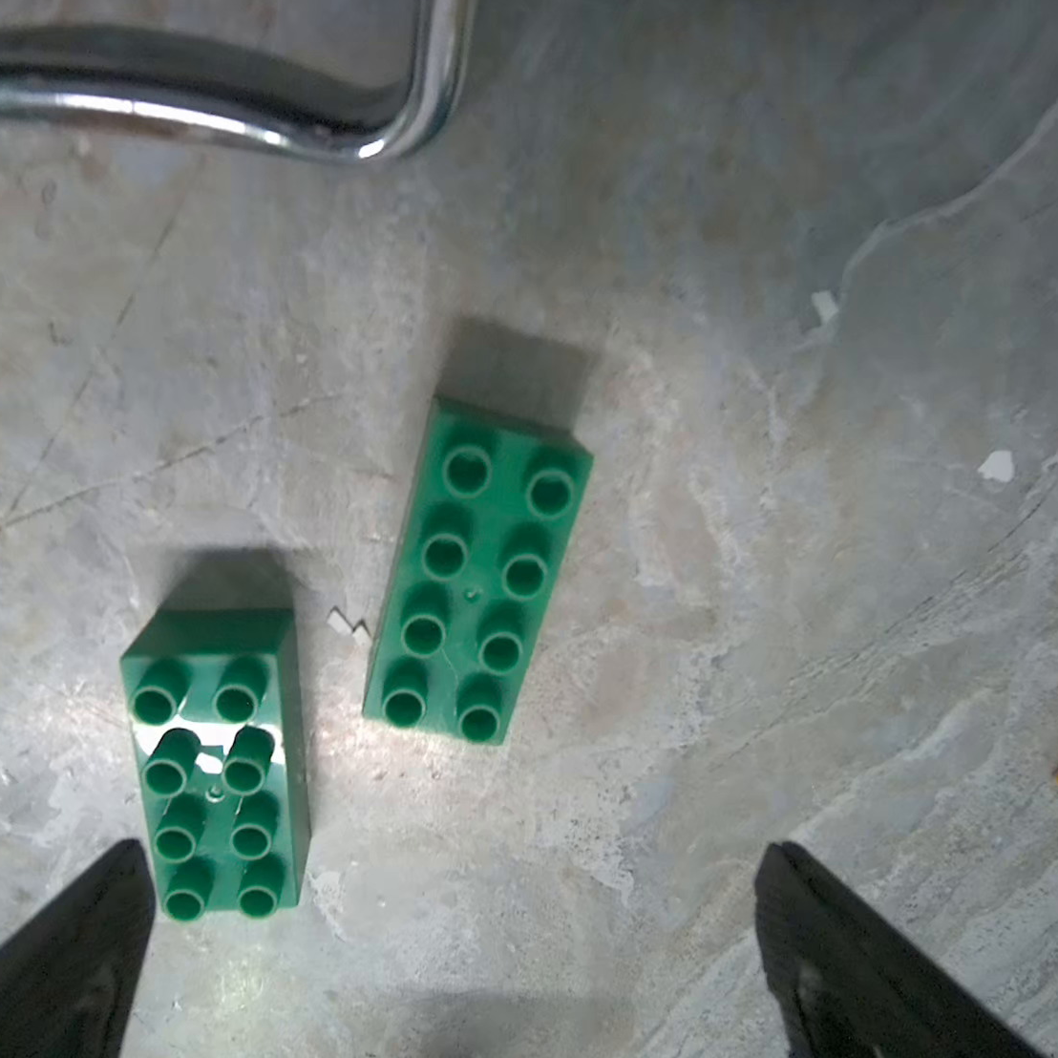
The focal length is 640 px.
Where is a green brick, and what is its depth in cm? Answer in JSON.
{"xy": [502, 473], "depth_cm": 12.4}
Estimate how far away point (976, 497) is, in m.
0.152
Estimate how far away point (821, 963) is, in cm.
8.3
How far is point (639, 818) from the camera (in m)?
0.174
